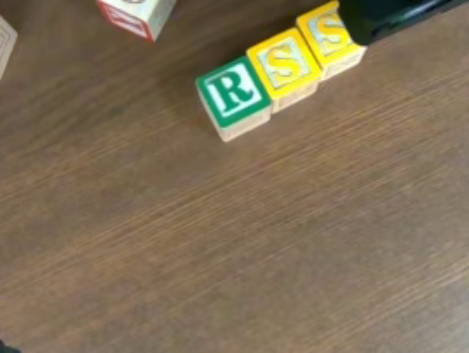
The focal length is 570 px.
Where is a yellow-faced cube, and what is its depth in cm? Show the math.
Location: (288, 69)
Edges: (262, 81), (311, 56)
Size in pixels = sqrt((311 - 262)^2 + (81 - 56)^2) = 55 px
Real size ≈ 3.0 cm
Depth = focal length * real size / size in pixels = 570 * 3.0 / 55 = 31.1 cm
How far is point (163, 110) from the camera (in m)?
0.318
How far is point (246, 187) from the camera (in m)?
0.315
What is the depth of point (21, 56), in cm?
31.7
